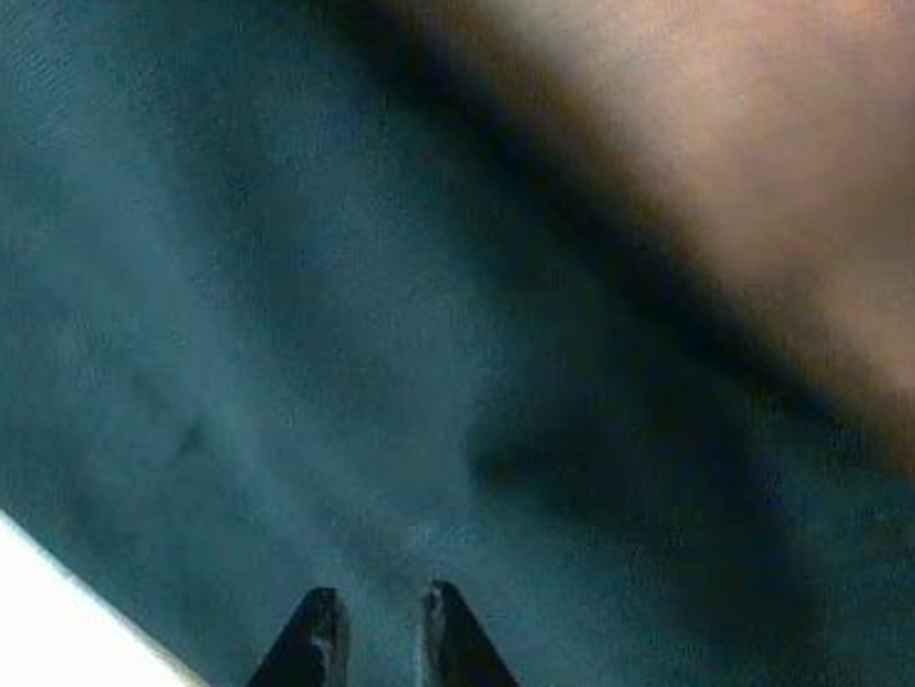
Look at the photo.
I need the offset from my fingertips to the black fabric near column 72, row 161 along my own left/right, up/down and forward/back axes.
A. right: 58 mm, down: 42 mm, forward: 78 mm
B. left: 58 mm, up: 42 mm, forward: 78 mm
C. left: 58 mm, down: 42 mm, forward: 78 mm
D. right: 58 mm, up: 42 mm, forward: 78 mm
B
